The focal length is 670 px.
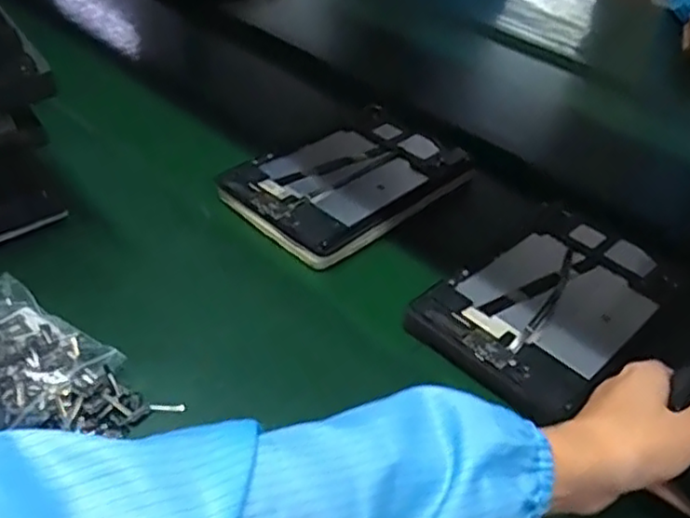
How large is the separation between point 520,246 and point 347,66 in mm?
1010

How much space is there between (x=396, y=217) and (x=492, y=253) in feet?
0.332

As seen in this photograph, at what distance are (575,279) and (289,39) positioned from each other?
989 millimetres

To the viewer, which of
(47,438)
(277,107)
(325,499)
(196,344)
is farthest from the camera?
(277,107)

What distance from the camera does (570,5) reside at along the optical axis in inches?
50.89

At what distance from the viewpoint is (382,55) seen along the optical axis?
4.971ft

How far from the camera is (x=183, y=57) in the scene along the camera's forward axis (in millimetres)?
1419

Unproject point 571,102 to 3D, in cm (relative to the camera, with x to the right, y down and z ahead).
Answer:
(57.6, -40.0, 170.8)

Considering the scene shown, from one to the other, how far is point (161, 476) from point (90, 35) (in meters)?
1.281

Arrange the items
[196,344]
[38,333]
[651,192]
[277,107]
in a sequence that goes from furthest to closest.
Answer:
[277,107] → [651,192] → [196,344] → [38,333]

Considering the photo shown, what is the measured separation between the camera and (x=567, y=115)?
1.714m

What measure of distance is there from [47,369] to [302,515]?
10.25 inches

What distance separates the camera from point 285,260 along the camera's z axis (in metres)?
0.678

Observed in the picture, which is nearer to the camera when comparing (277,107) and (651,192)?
(651,192)

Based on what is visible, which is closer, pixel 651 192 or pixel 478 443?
pixel 478 443

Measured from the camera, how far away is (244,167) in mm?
692

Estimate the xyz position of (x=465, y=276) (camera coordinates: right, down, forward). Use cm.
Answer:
(10.6, 1.5, 59.3)

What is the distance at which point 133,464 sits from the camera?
26.8 cm

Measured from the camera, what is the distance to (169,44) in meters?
1.394

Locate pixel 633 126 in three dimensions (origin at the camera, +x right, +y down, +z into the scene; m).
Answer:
(0.676, -0.311, 1.571)

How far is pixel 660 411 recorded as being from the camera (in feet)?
1.298

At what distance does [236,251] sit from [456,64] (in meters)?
1.033

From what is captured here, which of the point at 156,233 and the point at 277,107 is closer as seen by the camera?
the point at 156,233
